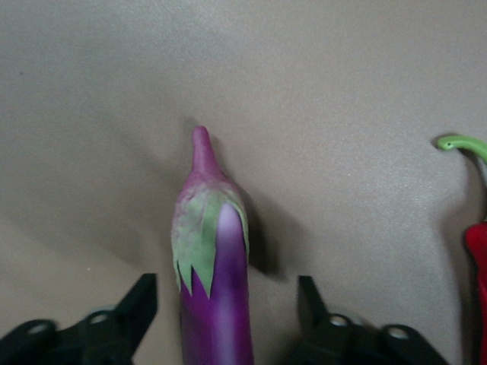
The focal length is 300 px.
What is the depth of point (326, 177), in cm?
15.2
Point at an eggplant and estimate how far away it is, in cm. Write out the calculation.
Pixel: (210, 228)
Opposite edges: (173, 247), (248, 244)
Apparent size = sqrt((248 - 173)^2 + (247 - 244)^2) = 75 px
Real size ≈ 3.4 cm
Depth = focal length * real size / apparent size = 300 * 3.4 / 75 = 13.6 cm
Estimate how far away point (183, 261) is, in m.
0.132
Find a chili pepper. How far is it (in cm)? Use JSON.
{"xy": [475, 235], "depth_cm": 15.0}
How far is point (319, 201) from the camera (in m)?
0.155
